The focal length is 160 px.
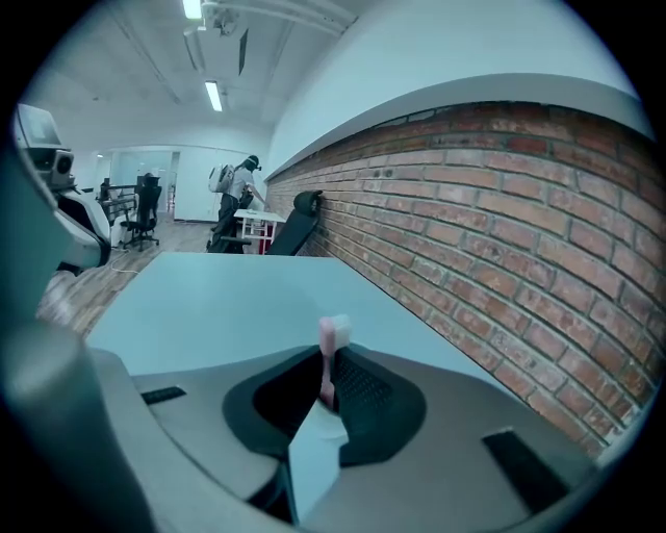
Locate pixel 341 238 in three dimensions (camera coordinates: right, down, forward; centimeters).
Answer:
(4.2, -13.4, 77.8)

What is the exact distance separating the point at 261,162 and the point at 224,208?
7.858 feet

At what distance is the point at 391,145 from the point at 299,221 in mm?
688

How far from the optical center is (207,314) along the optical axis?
0.268 meters

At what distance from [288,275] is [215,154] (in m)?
4.444

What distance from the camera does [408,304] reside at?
1.494ft

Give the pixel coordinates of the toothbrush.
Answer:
(334, 331)

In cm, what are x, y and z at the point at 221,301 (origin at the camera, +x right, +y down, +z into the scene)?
(-26.2, 8.4, 31.6)

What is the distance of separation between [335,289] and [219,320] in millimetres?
326

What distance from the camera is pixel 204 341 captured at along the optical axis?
21.3cm

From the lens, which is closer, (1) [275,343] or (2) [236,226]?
(1) [275,343]

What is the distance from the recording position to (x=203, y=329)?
0.768ft

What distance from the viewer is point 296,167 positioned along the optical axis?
5.226ft

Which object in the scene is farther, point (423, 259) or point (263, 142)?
point (263, 142)

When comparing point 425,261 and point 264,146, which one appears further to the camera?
point 264,146

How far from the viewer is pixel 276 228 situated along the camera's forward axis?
5.789 ft

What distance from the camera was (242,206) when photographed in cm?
312.6

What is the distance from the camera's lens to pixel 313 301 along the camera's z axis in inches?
16.11
